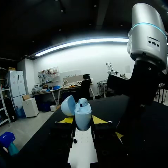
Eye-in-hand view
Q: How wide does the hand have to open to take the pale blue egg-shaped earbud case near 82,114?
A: 2.4 centimetres.
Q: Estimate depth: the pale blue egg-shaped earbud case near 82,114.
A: 9.2 centimetres.
